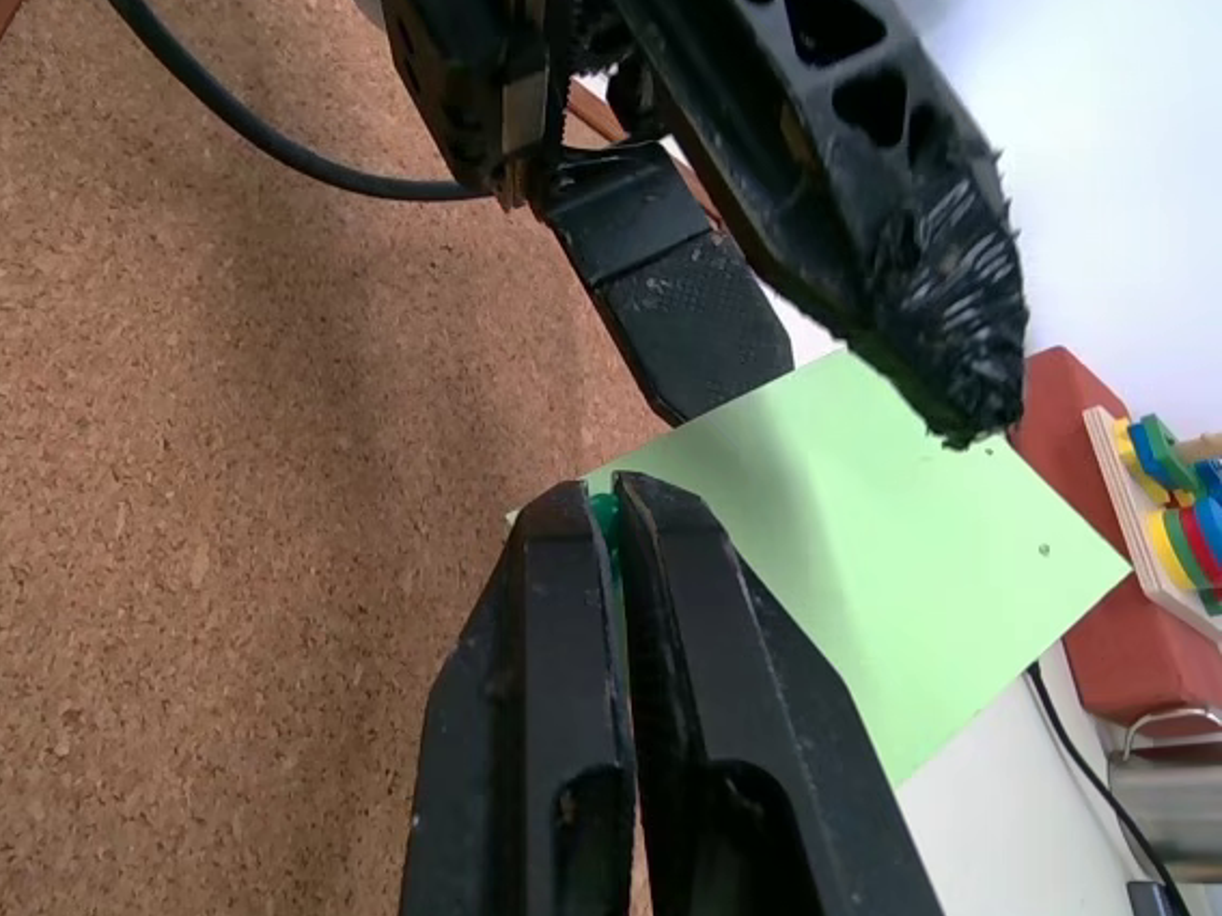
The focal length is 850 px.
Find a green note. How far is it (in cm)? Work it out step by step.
Position in the image: (878, 537)
Endpoints: (733, 401), (1016, 678)
Span in the image = sqrt((1016 - 733)^2 + (678 - 401)^2) = 396 px
Physical span: about 5.5 cm
Depth = focal length * physical span / span in the image = 850 * 5.5 / 396 = 11.8 cm
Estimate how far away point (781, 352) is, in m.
0.15
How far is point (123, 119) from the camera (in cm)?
19.3
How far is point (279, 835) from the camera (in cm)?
15.6
